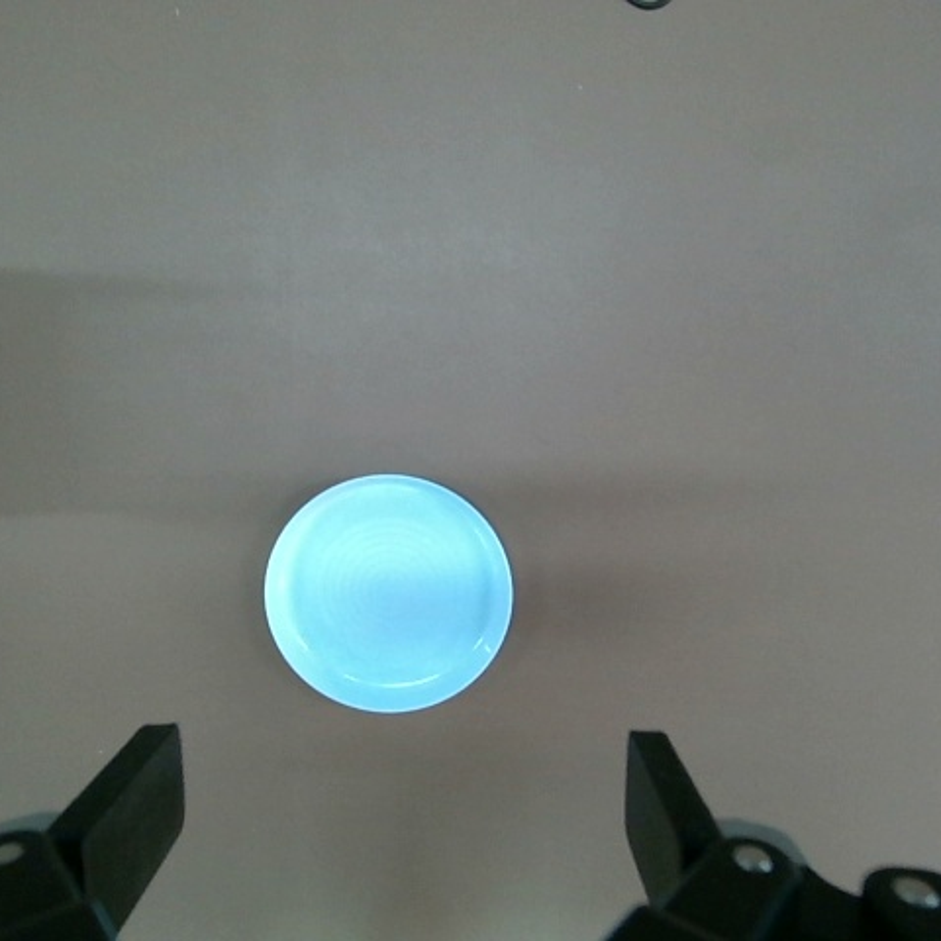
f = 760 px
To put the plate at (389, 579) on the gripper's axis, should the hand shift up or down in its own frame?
Down.
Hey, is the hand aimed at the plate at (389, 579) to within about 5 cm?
No.
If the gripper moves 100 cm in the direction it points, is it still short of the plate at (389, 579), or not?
No.
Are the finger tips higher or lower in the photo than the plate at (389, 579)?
Lower.
